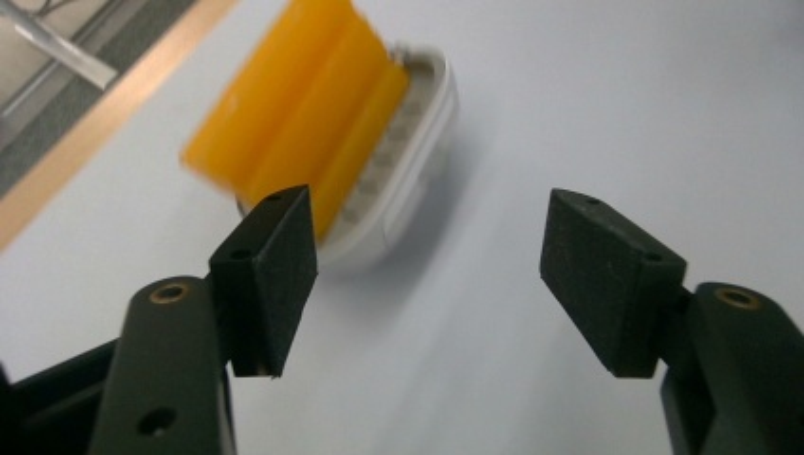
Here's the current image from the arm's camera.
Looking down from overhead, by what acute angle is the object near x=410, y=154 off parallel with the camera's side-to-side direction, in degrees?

72°

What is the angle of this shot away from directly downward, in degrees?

22°

